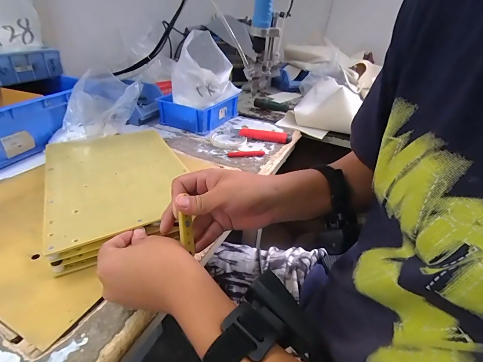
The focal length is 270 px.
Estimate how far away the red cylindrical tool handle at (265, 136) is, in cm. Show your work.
Endpoints: (239, 132), (291, 139)
Real span: about 12.7 cm
Span in the image = sqrt((291 - 239)^2 + (139 - 132)^2) = 52 px
Distance = focal length * real span / span in the image = 270 * 12.7 / 52 = 65.9 cm
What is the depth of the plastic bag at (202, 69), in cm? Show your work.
Endpoints: (204, 30), (204, 109)
Real span: about 19.3 cm
Span in the image = 109 - 30 = 79 px
Distance = focal length * real span / span in the image = 270 * 19.3 / 79 = 66.0 cm
